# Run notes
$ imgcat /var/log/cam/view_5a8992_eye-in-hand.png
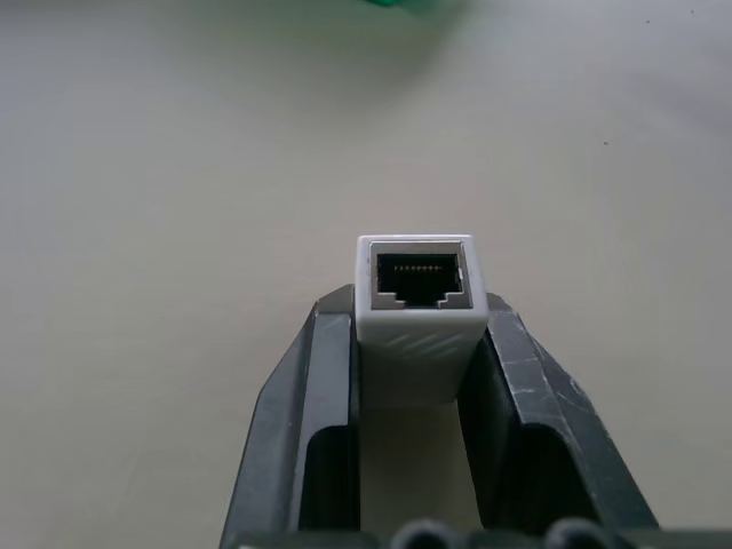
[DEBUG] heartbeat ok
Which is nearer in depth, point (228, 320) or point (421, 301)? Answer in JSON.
{"answer": "point (421, 301)"}
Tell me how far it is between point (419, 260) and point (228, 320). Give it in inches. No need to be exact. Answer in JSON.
{"answer_in": 2}
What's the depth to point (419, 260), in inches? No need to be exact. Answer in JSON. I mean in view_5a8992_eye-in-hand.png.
{"answer_in": 3}
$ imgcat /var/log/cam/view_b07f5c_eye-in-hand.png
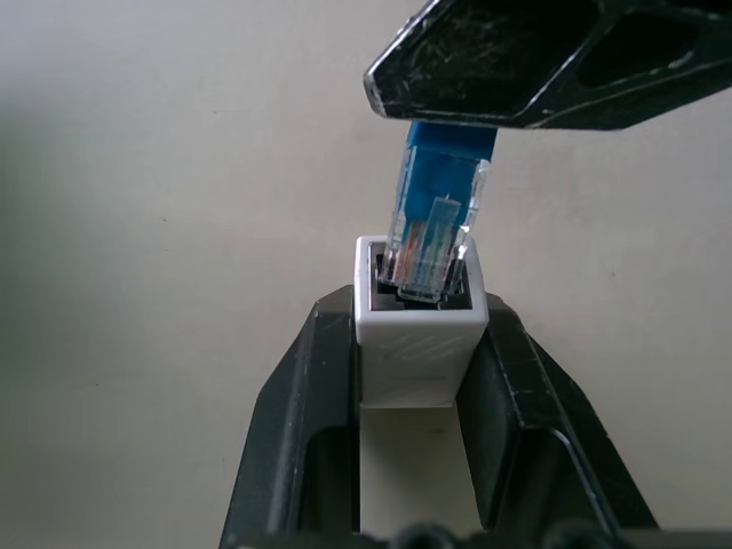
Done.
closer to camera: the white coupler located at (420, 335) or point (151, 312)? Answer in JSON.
{"answer": "white coupler located at (420, 335)"}
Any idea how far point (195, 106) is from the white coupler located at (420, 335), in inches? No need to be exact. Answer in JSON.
{"answer_in": 4}
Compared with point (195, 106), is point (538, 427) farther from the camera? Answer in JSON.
{"answer": false}
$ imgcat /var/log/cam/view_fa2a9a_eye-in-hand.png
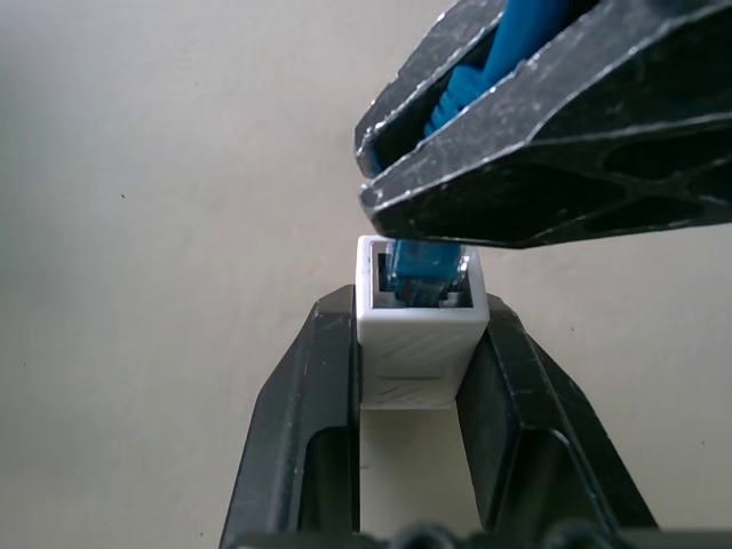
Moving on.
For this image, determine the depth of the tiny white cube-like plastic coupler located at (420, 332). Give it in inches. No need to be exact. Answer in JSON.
{"answer_in": 3}
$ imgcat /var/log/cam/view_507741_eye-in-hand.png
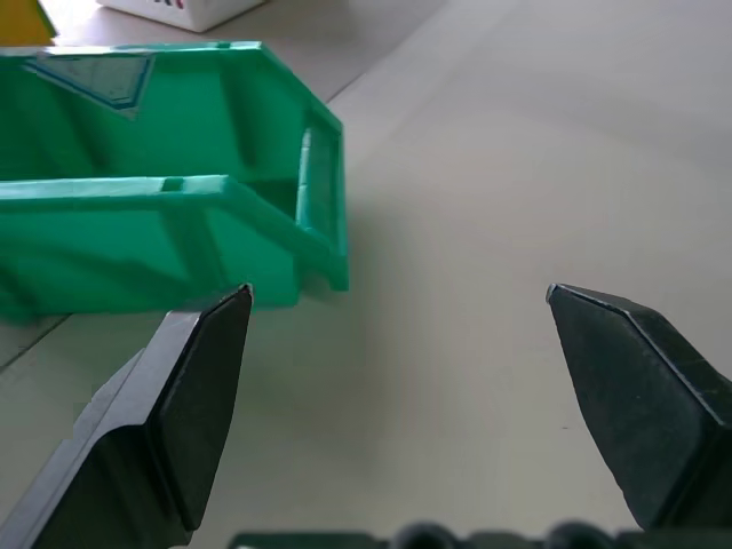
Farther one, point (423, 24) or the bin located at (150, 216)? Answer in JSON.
{"answer": "point (423, 24)"}
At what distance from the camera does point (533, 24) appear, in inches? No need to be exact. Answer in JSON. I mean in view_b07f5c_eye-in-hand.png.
{"answer_in": 2}
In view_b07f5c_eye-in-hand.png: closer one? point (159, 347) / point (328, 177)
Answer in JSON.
{"answer": "point (159, 347)"}
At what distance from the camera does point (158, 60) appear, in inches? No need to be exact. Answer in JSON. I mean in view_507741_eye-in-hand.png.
{"answer_in": 8}
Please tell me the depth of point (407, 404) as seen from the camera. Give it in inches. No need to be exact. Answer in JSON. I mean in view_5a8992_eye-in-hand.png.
{"answer_in": 3}
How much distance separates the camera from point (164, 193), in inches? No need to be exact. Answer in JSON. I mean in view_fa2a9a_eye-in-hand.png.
{"answer_in": 5}
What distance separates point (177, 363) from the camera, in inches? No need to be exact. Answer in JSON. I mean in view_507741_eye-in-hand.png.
{"answer_in": 3}
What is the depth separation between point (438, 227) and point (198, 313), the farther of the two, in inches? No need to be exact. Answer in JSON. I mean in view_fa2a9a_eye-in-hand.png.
{"answer_in": 2}
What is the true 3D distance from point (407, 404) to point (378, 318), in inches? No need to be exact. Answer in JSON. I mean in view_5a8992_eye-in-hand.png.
{"answer_in": 1}
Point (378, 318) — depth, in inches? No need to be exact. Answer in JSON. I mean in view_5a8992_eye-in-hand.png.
{"answer_in": 3}
